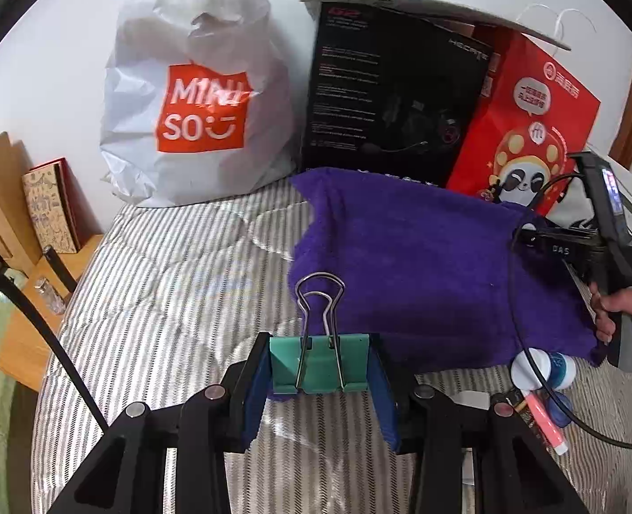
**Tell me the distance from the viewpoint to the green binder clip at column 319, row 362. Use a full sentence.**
Measured from the camera, the green binder clip at column 319, row 362 is 10.4 cm away.

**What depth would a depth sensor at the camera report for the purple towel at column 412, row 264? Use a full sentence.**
The distance between the lens and the purple towel at column 412, row 264 is 25.6 cm.

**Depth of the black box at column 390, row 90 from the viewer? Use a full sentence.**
By my estimate, the black box at column 390, row 90 is 25.9 cm from the camera.

